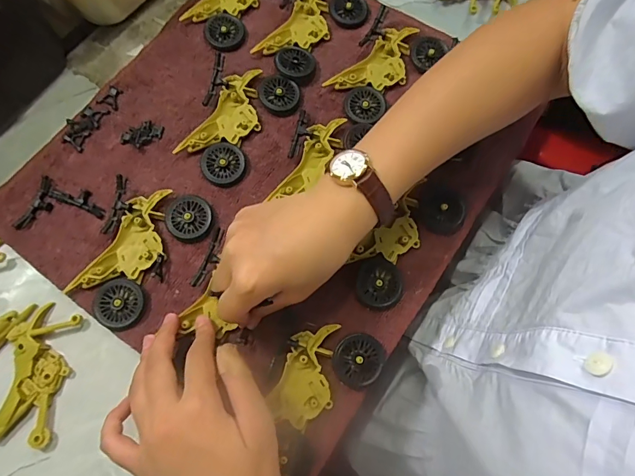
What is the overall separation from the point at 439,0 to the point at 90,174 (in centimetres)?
37.5

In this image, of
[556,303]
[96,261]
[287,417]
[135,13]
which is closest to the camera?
[556,303]

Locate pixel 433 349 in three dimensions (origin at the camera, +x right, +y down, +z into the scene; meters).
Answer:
(0.098, 0.095, 0.346)

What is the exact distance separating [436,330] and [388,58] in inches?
10.01

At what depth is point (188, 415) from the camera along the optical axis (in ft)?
0.770

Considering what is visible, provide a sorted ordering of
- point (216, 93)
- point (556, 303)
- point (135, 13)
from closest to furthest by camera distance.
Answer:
point (556, 303) → point (216, 93) → point (135, 13)

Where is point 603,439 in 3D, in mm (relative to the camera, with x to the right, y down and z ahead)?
(118, 84, 169)

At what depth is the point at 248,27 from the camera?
1.309 feet

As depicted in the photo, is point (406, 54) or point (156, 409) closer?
point (156, 409)

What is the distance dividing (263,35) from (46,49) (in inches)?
7.67

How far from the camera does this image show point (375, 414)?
394mm

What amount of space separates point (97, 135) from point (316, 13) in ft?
0.765

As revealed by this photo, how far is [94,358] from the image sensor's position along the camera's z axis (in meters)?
0.310

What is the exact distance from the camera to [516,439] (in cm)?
20.8

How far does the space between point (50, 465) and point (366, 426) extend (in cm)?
26.4

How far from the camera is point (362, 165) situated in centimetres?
25.8

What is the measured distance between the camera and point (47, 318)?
0.313 metres

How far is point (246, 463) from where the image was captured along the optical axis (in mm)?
226

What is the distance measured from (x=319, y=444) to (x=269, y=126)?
260 millimetres

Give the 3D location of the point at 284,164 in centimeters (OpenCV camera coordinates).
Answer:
(-2.8, -6.3, 34.9)

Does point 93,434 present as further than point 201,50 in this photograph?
No

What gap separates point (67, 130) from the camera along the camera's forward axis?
13.95 inches

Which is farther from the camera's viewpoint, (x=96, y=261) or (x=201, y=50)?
(x=201, y=50)
